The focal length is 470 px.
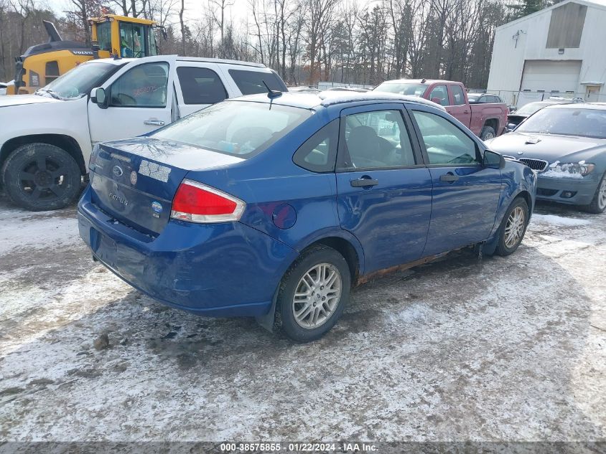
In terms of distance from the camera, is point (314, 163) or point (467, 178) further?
point (467, 178)

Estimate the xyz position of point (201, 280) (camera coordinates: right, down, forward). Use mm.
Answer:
(-590, 309, 2714)

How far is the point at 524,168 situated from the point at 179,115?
4593mm

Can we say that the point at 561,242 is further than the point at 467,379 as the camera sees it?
Yes

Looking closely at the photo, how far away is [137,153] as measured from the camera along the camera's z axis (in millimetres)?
3130

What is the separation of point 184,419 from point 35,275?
2.54 metres

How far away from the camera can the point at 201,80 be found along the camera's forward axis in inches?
272

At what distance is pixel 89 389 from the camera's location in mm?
2722

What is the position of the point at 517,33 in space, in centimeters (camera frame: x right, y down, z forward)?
(1746, -1580, 3811)

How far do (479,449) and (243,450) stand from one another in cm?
123

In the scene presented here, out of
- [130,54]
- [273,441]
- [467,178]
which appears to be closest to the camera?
[273,441]

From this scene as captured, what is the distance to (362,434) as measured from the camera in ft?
8.20

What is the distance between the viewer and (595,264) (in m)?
5.25

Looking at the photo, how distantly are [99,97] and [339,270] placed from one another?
15.0 ft

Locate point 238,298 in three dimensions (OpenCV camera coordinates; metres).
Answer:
(-0.39, 0.44, 2.87)

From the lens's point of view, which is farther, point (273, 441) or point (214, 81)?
point (214, 81)

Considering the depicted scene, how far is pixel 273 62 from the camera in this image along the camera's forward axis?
47936mm

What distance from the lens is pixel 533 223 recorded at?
687 cm

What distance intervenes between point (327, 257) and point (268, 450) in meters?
1.32

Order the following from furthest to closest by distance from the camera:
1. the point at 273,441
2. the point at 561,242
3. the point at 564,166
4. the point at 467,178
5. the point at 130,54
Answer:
the point at 130,54 → the point at 564,166 → the point at 561,242 → the point at 467,178 → the point at 273,441

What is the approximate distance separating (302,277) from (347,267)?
0.45 meters

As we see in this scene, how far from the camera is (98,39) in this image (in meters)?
15.0

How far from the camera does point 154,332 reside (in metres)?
3.37
